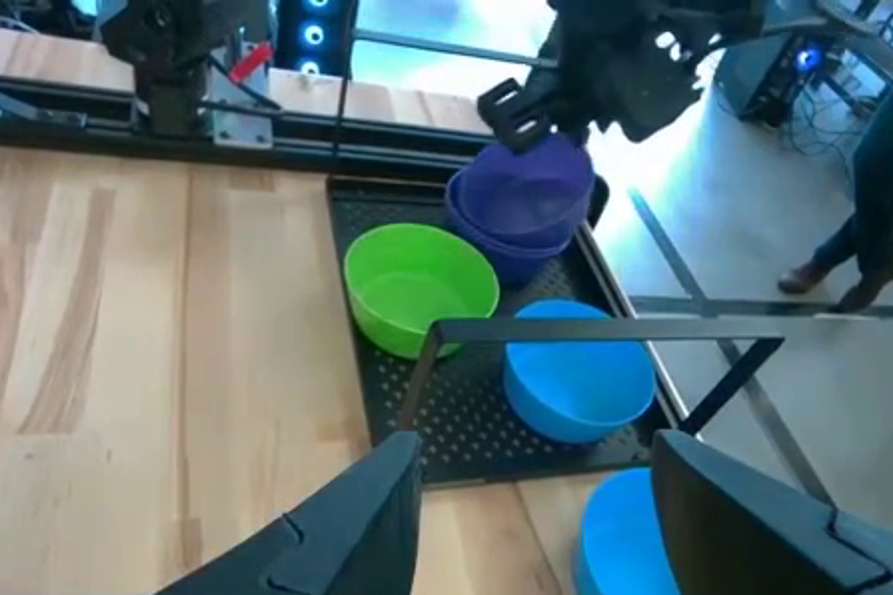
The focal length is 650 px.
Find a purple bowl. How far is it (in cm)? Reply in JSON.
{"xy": [526, 190], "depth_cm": 59.6}
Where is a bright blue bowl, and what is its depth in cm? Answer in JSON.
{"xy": [638, 560], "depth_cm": 44.0}
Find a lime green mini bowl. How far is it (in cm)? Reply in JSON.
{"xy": [420, 276], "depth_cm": 54.4}
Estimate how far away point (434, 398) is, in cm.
47.9
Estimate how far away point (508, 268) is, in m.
0.569
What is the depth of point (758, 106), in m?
3.311
